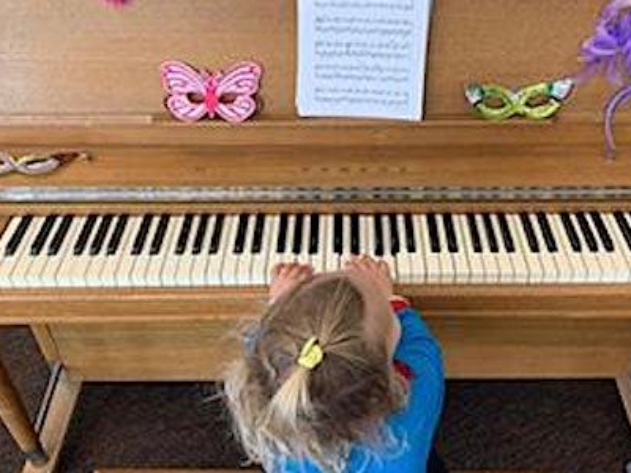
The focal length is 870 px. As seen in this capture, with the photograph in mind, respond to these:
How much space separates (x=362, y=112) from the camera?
153cm

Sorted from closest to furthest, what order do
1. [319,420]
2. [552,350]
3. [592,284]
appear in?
[319,420] < [592,284] < [552,350]

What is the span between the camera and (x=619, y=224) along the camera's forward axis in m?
1.46

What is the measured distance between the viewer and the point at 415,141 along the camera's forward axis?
1.55 metres

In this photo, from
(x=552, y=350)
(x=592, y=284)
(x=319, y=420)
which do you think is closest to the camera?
(x=319, y=420)

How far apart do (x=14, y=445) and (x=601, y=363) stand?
53.6 inches

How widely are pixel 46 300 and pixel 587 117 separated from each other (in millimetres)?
971

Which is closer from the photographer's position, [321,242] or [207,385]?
[321,242]

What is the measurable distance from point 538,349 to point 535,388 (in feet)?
0.55

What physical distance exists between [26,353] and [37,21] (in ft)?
3.41

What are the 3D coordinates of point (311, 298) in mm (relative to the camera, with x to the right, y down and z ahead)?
(-5, 79, 1102)

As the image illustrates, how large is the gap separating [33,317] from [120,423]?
70cm

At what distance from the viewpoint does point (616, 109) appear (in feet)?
5.00

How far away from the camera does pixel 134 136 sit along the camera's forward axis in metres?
1.57

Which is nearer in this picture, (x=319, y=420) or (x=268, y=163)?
(x=319, y=420)

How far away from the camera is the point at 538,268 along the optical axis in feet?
4.56

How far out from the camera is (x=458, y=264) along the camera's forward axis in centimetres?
140

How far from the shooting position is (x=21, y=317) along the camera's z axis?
143 centimetres

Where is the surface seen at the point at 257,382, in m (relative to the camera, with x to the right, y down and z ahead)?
(-0.07, 0.18, 1.08)

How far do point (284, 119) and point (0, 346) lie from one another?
117cm

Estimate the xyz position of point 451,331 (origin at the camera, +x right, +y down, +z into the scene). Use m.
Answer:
(0.30, 0.21, 1.91)

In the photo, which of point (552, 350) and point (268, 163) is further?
point (552, 350)

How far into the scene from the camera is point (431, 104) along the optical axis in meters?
1.54
